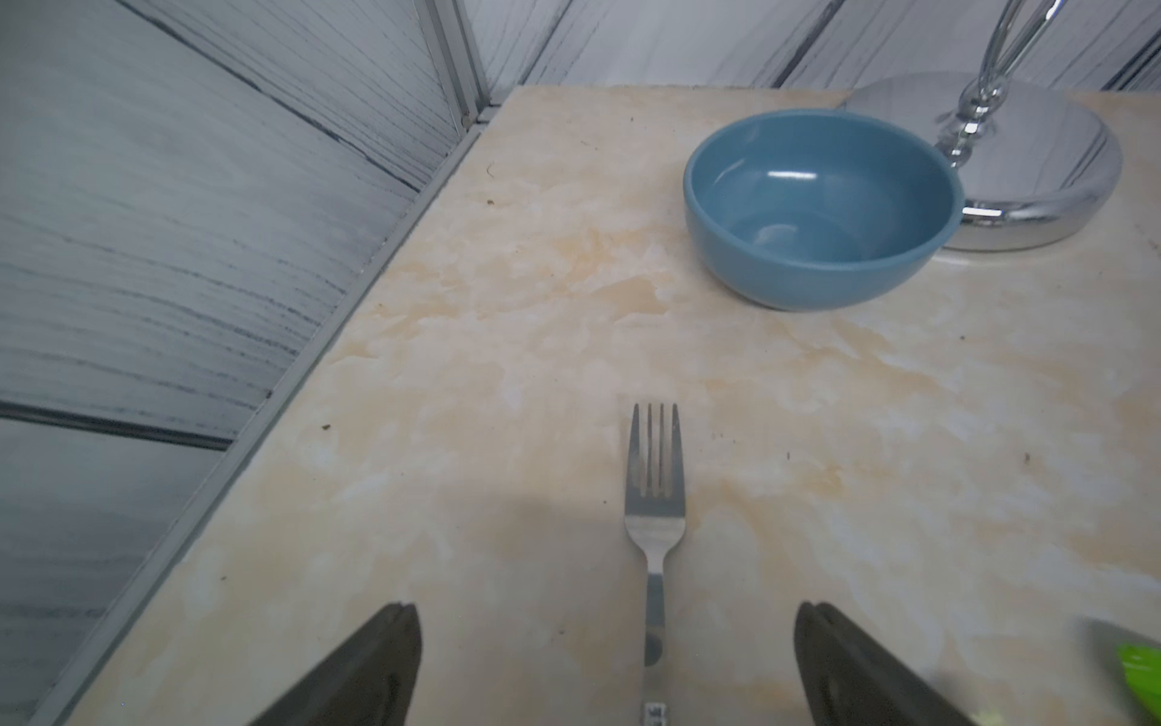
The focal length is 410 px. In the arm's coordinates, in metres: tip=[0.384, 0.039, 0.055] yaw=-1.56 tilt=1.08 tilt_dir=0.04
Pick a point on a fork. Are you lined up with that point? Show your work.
Fork: pixel (655, 487)
Where the gripper would land if lowered straight down: (598, 624)
Offset right in the image ≈ 0.022 m
Offset up in the image ≈ 0.042 m
Image right, in the arm's axes = (cos(yaw), sin(yaw)) = (cos(-1.56), sin(-1.56)) = (0.011, -1.000)
Image up, in the arm's axes = (-sin(yaw), cos(yaw)) = (1.000, 0.011)
Move = offset right × image right + offset up × image up = 0.022 × (0.011, -1.000) + 0.042 × (1.000, 0.011) = (0.042, -0.022) m
Goal = tip + move = (0.384, 0.039) + (0.042, -0.022) = (0.426, 0.017) m
Length of the move = √(0.042² + (-0.022)²) = 0.047 m
Lined up (within 0.02 m)? 0.047 ≥ 0.02, so no
